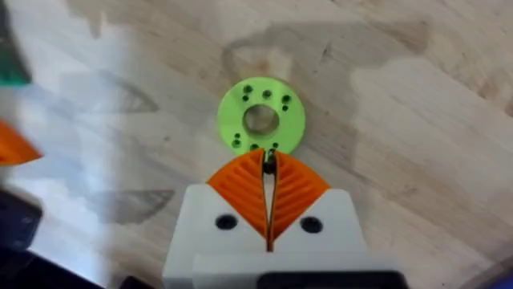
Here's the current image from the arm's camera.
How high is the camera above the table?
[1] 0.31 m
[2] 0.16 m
[1] 0.31 m
